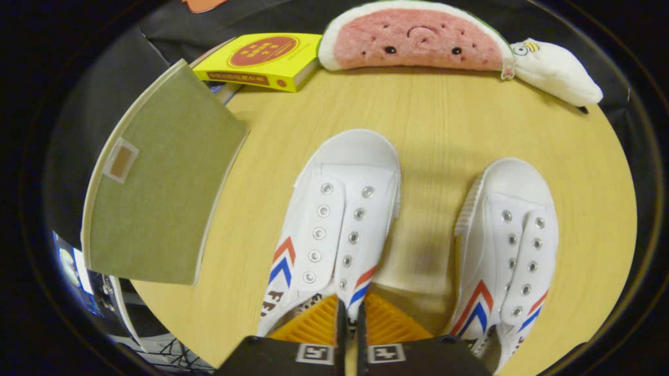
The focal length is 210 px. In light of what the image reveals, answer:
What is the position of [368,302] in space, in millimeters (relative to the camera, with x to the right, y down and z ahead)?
(21, 85, 114)

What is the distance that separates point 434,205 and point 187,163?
0.890ft

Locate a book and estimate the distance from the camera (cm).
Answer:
(262, 61), 25.8 cm

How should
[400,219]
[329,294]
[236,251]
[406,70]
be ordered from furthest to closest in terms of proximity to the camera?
[406,70] → [236,251] → [400,219] → [329,294]

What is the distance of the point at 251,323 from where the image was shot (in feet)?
0.520

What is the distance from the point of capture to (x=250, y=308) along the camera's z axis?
0.165 metres

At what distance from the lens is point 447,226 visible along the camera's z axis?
0.487 ft

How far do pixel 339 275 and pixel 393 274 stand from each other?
4.8 centimetres

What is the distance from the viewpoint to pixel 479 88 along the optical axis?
0.664ft

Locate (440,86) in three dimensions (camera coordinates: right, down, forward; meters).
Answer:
(0.136, -0.162, 0.220)

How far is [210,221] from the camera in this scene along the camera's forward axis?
23.4cm

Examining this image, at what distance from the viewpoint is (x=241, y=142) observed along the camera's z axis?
274mm

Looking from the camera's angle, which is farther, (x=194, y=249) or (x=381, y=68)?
(x=381, y=68)

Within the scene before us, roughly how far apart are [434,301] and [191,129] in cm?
32.2

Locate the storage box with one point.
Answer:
(157, 182)

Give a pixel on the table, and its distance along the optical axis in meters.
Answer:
[426,131], 0.195 meters

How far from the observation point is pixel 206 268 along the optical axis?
0.666 ft

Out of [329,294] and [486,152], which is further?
[486,152]

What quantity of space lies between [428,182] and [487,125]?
0.392 feet

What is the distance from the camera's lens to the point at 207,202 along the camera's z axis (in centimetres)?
23.6
